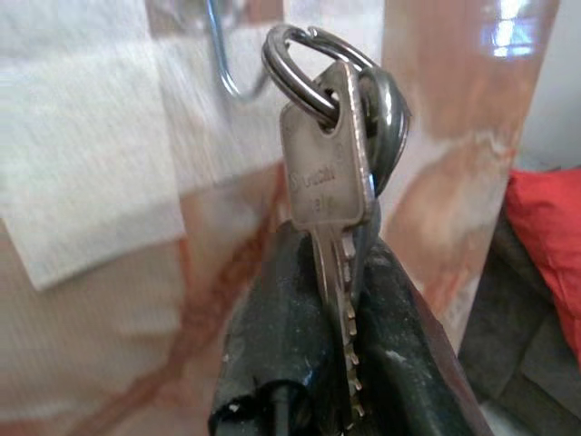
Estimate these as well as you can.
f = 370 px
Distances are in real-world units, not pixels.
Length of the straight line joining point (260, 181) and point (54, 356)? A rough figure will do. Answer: 65 mm.
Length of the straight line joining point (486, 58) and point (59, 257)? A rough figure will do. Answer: 156 mm.
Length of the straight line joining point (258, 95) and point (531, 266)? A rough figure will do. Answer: 780 mm.
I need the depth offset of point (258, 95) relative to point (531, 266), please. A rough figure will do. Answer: -606 mm.
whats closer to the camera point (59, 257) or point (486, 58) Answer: Point (59, 257).
